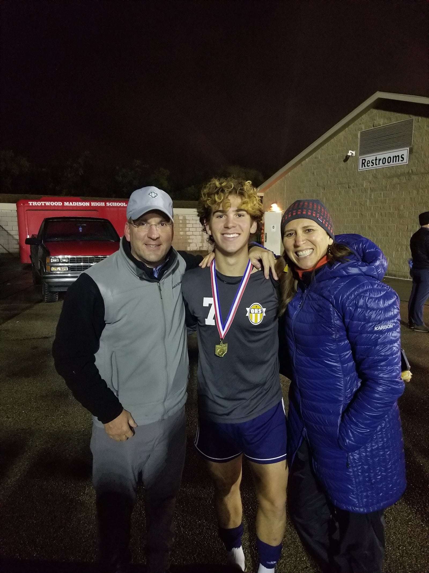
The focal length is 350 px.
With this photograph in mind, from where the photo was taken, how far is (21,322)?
7215mm

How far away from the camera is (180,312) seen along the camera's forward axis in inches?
78.2

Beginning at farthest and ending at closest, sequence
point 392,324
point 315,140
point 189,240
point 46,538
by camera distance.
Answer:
point 189,240 > point 315,140 > point 46,538 > point 392,324

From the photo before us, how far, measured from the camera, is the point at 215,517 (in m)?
2.40

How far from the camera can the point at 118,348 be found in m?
1.80

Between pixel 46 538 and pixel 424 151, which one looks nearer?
pixel 46 538

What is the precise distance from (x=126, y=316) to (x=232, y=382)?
27.8 inches

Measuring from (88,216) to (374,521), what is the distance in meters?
10.1

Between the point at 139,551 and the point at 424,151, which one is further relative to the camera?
the point at 424,151

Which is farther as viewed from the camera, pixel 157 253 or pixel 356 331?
pixel 157 253

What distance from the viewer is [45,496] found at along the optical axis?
257 cm

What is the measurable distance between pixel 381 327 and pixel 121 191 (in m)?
48.3

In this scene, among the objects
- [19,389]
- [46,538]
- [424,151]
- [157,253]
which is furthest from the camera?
[424,151]

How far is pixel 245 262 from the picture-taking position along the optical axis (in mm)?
2174

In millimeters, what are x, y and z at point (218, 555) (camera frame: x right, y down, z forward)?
(22, 1626, 2113)

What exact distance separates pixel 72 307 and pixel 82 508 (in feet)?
5.52

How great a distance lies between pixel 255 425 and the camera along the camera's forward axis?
6.53 ft

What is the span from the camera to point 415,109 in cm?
1169

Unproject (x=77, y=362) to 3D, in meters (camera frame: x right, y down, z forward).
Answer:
(-0.65, 0.36, 1.66)

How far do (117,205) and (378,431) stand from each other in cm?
1634

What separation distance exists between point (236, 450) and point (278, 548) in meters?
0.58

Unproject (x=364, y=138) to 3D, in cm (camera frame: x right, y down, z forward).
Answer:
(577, -568, 1346)

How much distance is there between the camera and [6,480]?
2.73 meters
